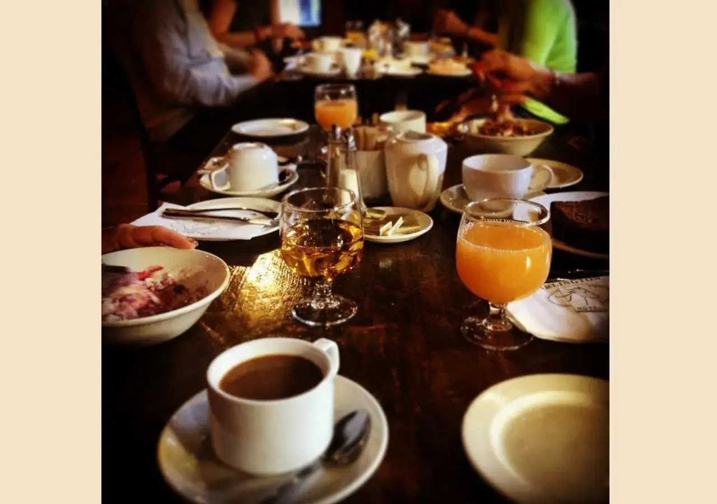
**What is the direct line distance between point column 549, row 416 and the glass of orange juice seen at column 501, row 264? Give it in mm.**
151

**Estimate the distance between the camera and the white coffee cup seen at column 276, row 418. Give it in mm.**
614

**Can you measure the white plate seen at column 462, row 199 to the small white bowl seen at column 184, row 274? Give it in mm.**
391

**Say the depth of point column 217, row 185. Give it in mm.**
1164

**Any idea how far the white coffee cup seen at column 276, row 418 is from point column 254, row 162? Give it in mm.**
576

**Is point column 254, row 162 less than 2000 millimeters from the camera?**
Yes

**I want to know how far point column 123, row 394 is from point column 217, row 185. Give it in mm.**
485

